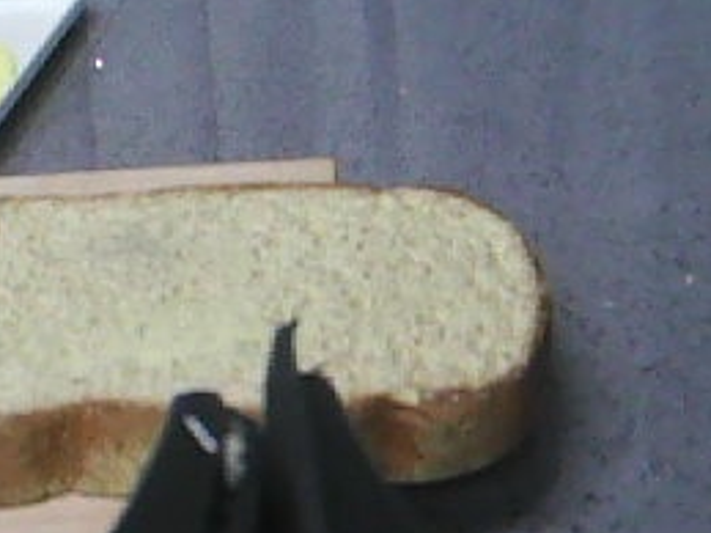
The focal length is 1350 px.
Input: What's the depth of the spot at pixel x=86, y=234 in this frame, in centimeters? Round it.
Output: 34 cm
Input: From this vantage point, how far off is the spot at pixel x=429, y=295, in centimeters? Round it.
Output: 30 cm
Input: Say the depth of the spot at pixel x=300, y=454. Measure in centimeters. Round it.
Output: 10 cm
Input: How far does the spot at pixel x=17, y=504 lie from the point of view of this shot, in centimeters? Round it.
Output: 27 cm
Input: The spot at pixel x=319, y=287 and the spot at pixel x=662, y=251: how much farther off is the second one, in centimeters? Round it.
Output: 8 cm
